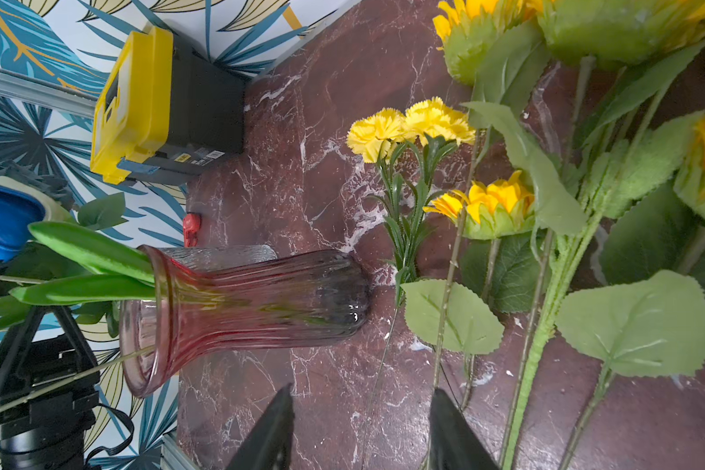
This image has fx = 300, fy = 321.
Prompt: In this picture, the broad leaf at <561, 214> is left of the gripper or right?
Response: right

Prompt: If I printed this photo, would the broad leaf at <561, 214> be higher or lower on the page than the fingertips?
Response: higher

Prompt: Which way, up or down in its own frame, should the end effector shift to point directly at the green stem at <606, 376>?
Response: down

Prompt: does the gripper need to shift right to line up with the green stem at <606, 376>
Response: yep

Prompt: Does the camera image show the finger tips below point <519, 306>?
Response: yep

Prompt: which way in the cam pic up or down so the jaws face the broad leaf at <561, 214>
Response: up

